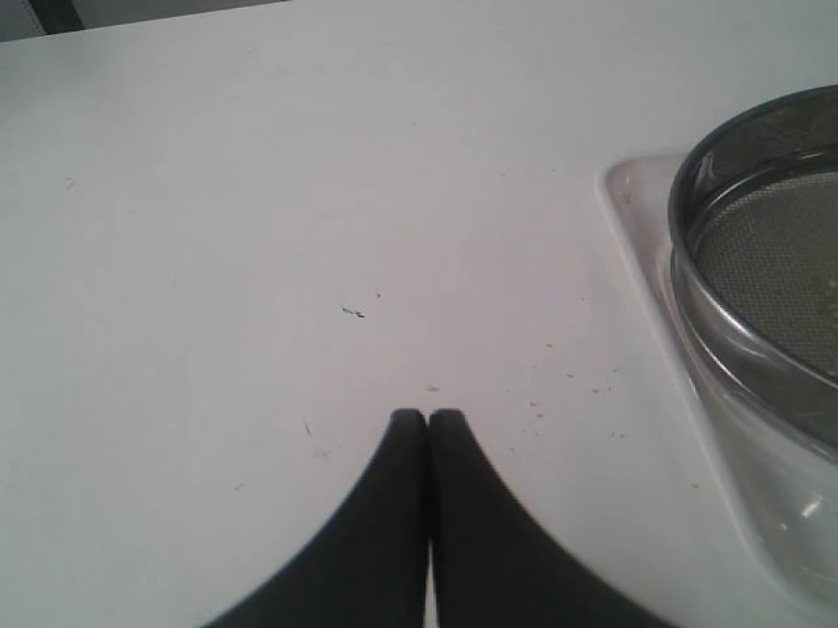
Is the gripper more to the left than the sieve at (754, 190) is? Yes.
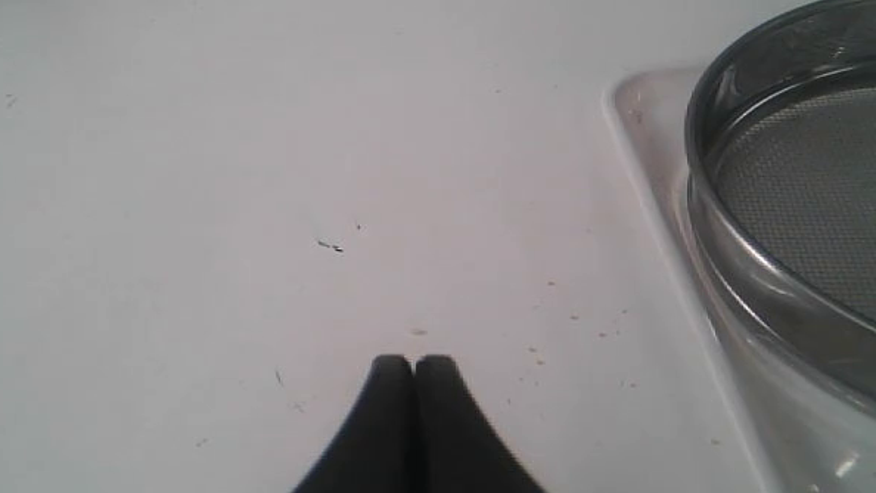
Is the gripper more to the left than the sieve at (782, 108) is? Yes.
